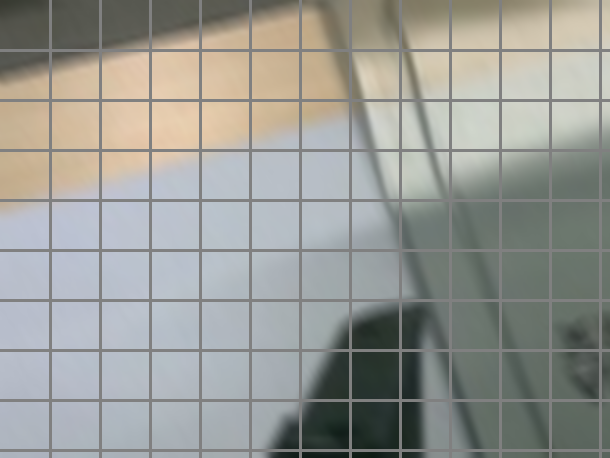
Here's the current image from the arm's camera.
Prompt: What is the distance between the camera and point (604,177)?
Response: 22.9 centimetres

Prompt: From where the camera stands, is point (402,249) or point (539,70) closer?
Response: point (402,249)

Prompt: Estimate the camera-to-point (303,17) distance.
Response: 34.7 centimetres

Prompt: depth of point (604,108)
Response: 25.0 centimetres

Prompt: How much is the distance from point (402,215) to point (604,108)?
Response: 7.7 centimetres

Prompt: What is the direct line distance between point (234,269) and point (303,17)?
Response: 15.6 centimetres

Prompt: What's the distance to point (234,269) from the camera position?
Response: 22.4 centimetres

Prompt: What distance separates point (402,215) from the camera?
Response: 22.8 centimetres

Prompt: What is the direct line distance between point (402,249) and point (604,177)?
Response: 6.3 centimetres

